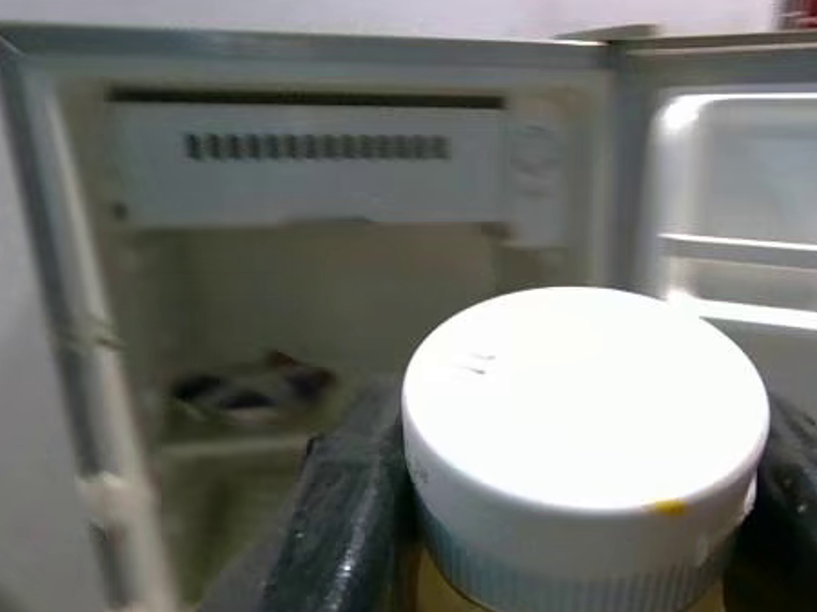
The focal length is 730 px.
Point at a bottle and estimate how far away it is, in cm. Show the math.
Location: (589, 424)
Endpoints: (423, 559), (723, 559)
Size in the image = 723 - 423 = 300 px
Real size ~ 3.0 cm
Depth = focal length * real size / size in the image = 730 * 3.0 / 300 = 7.3 cm
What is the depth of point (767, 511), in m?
0.07
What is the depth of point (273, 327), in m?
0.86
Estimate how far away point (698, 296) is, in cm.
46.1
